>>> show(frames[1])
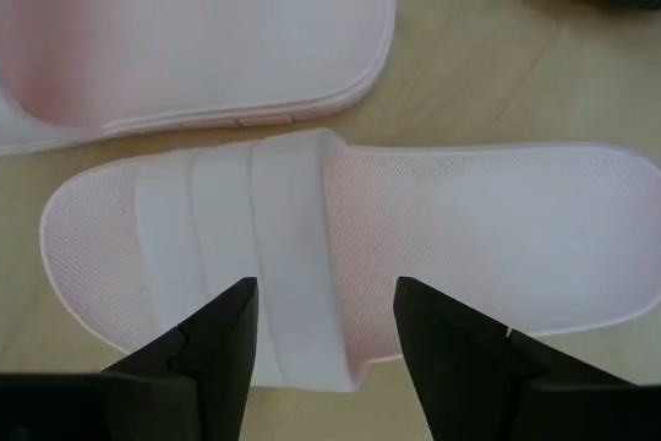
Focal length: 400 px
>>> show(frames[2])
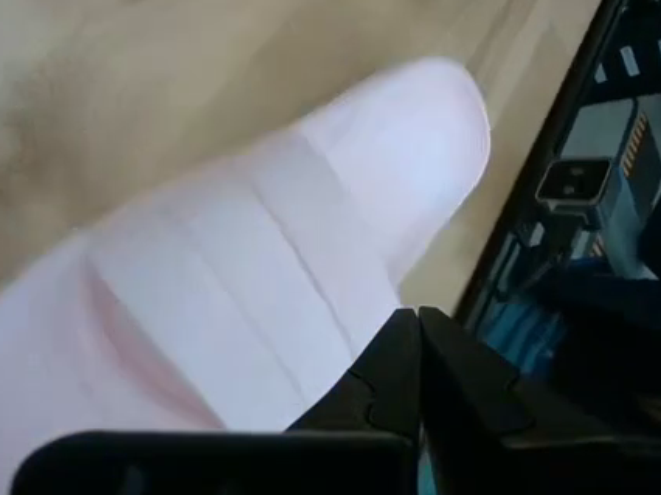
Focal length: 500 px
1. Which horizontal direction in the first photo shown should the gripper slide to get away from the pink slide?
left
